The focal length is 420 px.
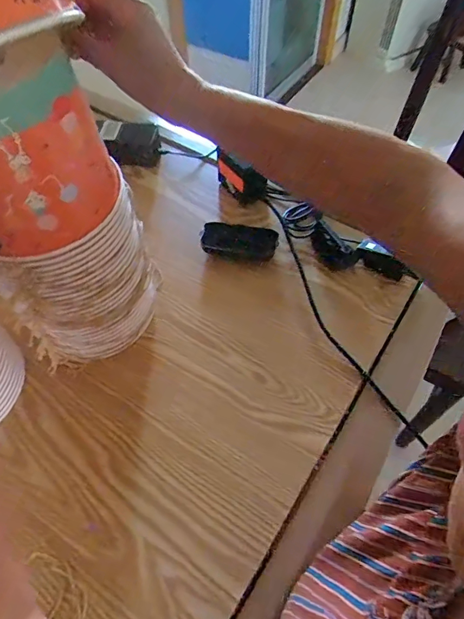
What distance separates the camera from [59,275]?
1.318 feet

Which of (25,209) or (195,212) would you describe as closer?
(25,209)

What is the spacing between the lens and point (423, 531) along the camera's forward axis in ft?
1.01

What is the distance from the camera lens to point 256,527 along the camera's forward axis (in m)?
0.43

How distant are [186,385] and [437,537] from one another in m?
0.31

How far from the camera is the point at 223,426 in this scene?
494mm

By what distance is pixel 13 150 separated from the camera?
0.992 feet

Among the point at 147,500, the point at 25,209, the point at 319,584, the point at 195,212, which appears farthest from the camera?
the point at 195,212

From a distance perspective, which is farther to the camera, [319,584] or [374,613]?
[319,584]

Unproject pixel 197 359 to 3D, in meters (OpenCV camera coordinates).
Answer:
(-0.044, 0.063, 0.539)

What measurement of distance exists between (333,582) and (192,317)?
0.34 meters

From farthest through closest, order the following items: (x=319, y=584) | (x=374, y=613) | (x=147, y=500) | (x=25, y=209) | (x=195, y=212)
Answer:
(x=195, y=212), (x=147, y=500), (x=319, y=584), (x=25, y=209), (x=374, y=613)

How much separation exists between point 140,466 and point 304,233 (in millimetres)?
393

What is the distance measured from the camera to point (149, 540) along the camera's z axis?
43.2 cm

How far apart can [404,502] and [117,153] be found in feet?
2.13

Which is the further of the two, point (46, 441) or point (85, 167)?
point (46, 441)

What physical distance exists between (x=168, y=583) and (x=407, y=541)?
23.3 cm

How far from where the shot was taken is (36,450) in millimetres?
479

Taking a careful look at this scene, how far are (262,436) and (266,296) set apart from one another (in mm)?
191

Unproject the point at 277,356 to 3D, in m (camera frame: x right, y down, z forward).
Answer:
(0.058, 0.060, 0.541)

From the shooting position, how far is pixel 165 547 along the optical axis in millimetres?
428

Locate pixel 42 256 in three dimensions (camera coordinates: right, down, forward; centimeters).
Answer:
(-16.9, -4.7, 37.8)

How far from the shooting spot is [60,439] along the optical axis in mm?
484
